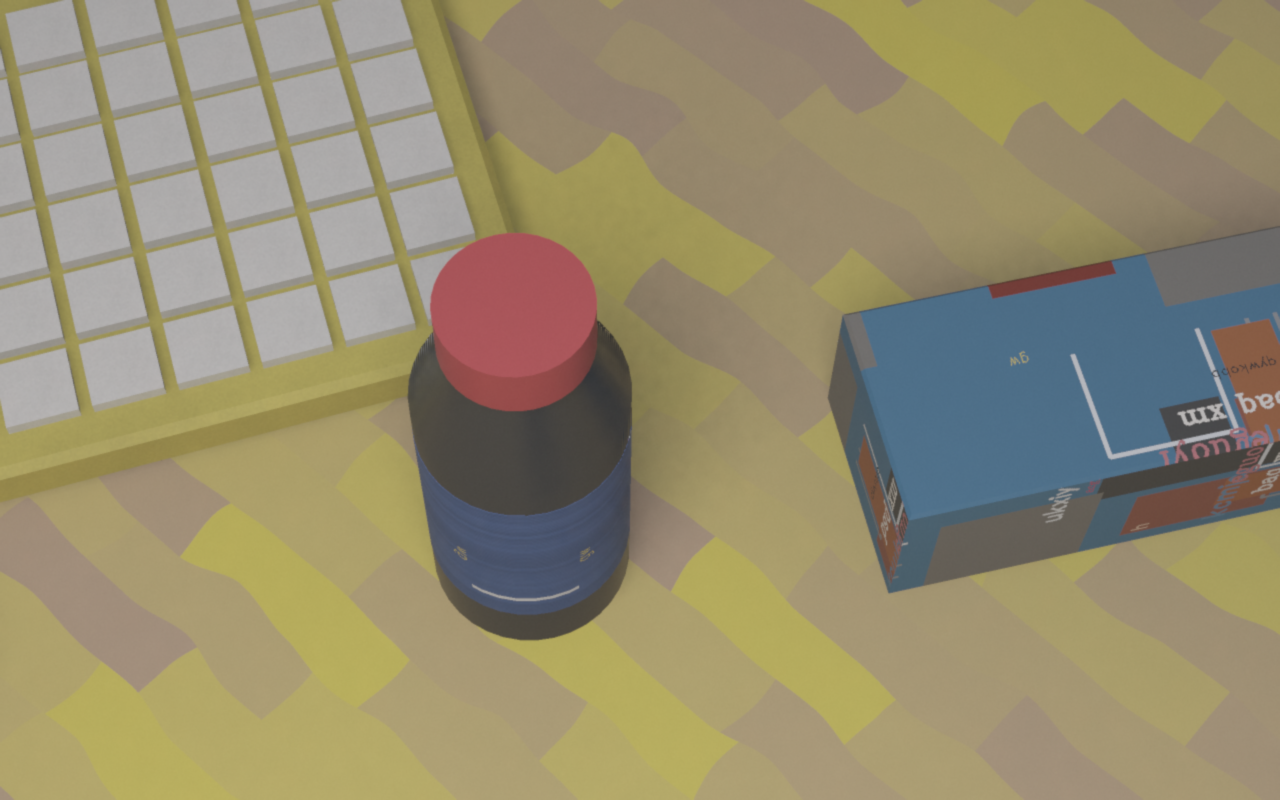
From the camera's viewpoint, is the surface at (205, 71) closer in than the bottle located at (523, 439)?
nope

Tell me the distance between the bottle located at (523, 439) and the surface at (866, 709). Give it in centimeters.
approximately 11.5cm

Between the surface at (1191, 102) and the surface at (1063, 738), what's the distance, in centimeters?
approximately 17.1cm

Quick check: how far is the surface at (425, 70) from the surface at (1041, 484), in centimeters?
approximately 18.3cm

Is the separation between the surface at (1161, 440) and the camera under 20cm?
nope

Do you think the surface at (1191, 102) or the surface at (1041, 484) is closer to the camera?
the surface at (1041, 484)

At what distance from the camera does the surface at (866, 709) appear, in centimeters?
approximately 49.4cm

